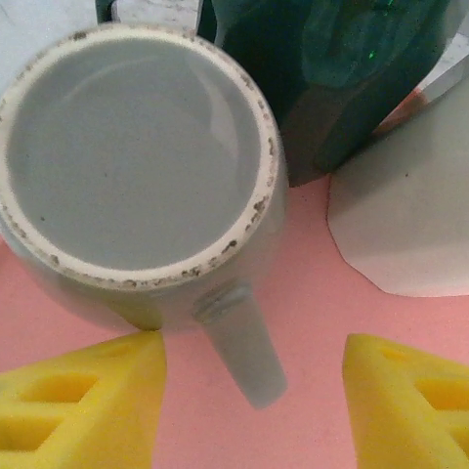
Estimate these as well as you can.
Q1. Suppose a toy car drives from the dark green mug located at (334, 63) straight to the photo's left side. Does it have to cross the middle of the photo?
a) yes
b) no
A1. a

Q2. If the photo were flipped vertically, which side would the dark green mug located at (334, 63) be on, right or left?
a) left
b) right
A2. b

